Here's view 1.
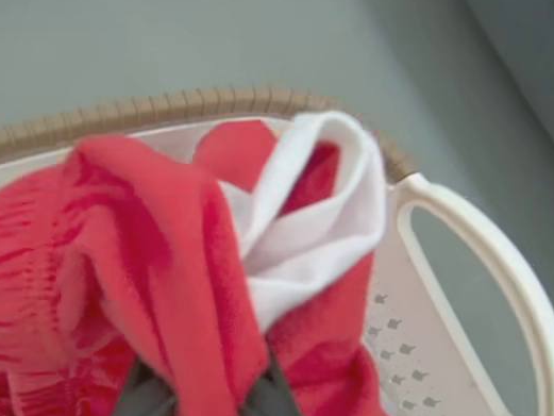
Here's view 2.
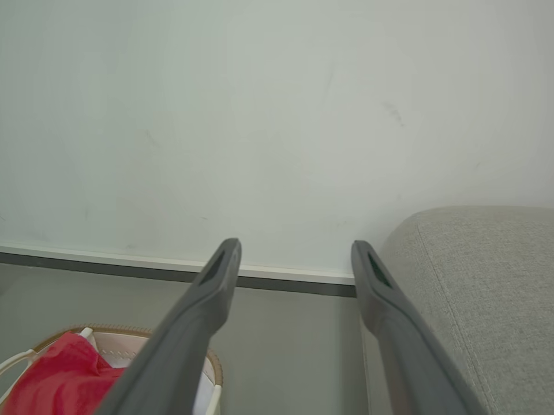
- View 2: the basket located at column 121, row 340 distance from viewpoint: 17 in
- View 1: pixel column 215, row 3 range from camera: 17 in
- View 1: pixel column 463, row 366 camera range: 8 in
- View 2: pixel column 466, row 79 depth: 16 in
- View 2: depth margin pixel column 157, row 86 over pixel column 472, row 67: 4 in
